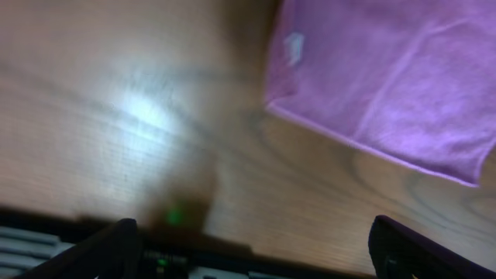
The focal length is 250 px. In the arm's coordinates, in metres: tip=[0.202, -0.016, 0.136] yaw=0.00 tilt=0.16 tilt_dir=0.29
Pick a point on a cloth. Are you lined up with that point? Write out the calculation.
Cloth: pixel (381, 78)
Going straight down, the gripper lands at: (224, 110)
Gap right in the picture ≈ 0.148 m
Gap up in the picture ≈ 0.030 m
Picture right, in the arm's axes = (cos(yaw), sin(yaw)) = (cos(0.00), sin(0.00)) = (1.000, 0.000)
Picture up, in the arm's axes = (-sin(yaw), cos(yaw)) = (0.000, 1.000)
Move = gap right · picture right + gap up · picture up = 0.148 · (1.000, 0.000) + 0.030 · (0.000, 1.000) = (0.148, 0.030) m
Target = tip + move = (0.202, -0.016) + (0.148, 0.030) = (0.350, 0.014) m
Distance to move = √(0.148² + 0.030²) = 0.151 m
Lined up (within 0.02 m)? 0.151 ≥ 0.02, so no
